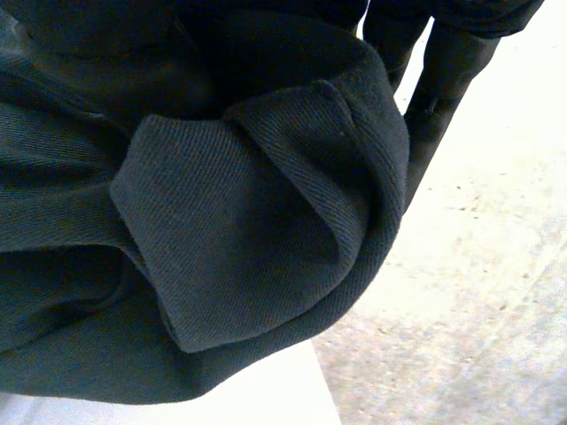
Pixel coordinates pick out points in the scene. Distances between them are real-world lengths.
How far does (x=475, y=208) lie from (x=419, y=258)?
0.123 meters

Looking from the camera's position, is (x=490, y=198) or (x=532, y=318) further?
(x=532, y=318)

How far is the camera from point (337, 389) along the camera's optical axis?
2.153 ft

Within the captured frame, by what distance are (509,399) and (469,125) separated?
2.044 feet

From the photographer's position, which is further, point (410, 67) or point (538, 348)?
point (538, 348)

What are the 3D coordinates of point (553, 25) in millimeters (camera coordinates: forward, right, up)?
(498, 392, 265)

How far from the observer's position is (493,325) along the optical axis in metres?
0.669

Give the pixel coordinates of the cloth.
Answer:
[240, 240]

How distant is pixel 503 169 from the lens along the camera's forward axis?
56.1 cm

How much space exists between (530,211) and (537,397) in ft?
1.517

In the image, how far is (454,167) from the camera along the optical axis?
545 millimetres

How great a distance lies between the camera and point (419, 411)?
714mm

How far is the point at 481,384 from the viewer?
719mm

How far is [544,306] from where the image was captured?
0.676 meters

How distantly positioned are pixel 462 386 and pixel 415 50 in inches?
25.86

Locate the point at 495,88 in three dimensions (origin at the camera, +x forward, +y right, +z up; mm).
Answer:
(514, 320, 179)

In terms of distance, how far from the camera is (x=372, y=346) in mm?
635

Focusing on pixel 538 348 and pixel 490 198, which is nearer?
pixel 490 198
